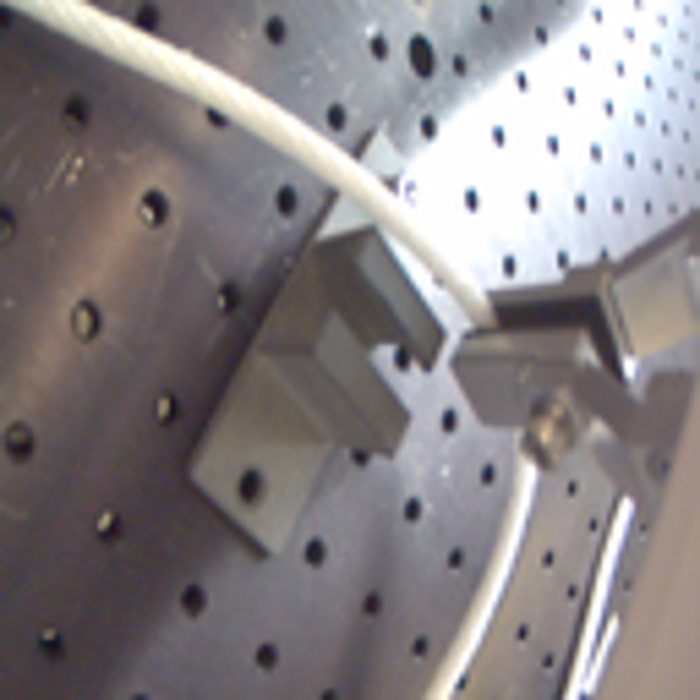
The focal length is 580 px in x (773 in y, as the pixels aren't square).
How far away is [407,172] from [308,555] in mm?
86

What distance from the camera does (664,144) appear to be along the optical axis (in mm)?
283

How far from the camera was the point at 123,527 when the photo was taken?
11.9 cm

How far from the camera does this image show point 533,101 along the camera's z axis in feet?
0.673

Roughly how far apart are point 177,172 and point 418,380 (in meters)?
0.083

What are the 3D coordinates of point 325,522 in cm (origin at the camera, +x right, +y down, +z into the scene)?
(-0.8, 3.4, 15.1)

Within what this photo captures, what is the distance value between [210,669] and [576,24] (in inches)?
9.30

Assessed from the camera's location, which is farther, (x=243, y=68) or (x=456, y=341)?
(x=456, y=341)

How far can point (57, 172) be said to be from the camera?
0.357 ft

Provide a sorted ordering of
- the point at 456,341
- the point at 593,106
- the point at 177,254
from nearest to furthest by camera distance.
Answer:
1. the point at 177,254
2. the point at 456,341
3. the point at 593,106

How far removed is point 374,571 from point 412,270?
0.066 m

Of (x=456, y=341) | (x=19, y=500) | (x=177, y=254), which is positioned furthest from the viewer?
(x=456, y=341)

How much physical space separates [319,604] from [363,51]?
117 millimetres

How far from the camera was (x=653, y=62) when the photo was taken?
27.8 cm

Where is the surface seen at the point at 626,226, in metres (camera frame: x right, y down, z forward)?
(0.129, -0.046, 0.250)

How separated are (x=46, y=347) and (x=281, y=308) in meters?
0.055

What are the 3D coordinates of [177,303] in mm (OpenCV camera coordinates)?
(-40, -9, 126)

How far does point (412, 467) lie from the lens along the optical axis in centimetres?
16.9

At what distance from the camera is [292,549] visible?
0.145 metres

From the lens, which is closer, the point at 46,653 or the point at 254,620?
the point at 46,653

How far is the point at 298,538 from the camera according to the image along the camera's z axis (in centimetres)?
14.6

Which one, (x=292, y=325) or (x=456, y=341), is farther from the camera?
(x=456, y=341)

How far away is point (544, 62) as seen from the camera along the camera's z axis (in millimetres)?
210
